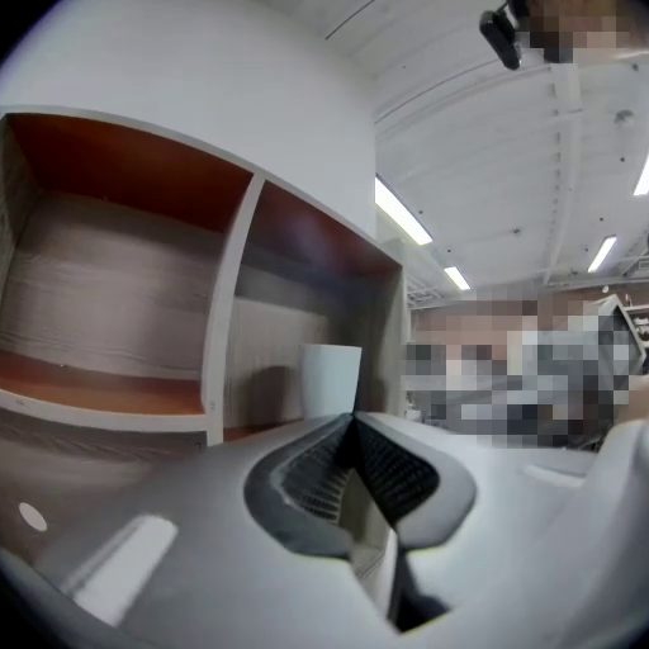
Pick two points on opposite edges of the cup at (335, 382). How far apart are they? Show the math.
True span: about 6.6 cm
Opposite edges: (301, 381), (357, 383)
Apparent span = sqrt((357 - 301)^2 + (383 - 381)^2) = 56 px
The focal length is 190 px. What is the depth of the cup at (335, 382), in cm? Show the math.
Distance from the camera = focal length * true span / apparent span = 190 * 6.6 / 56 = 22.4 cm
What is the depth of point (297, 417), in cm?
29.1
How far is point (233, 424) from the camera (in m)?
0.221
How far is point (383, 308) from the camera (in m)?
0.331
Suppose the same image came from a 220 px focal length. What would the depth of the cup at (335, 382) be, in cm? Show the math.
Distance from the camera = focal length * true span / apparent span = 220 * 6.6 / 56 = 25.9 cm
